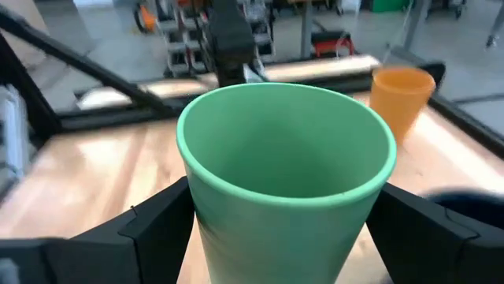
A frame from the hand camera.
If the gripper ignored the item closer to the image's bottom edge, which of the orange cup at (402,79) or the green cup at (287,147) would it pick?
the orange cup

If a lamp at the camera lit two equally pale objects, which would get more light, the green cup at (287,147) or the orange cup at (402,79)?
the green cup

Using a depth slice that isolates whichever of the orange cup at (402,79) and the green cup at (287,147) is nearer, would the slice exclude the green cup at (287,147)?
no

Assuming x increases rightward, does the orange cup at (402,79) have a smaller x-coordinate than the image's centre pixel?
no

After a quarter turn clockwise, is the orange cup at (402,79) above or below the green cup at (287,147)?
below

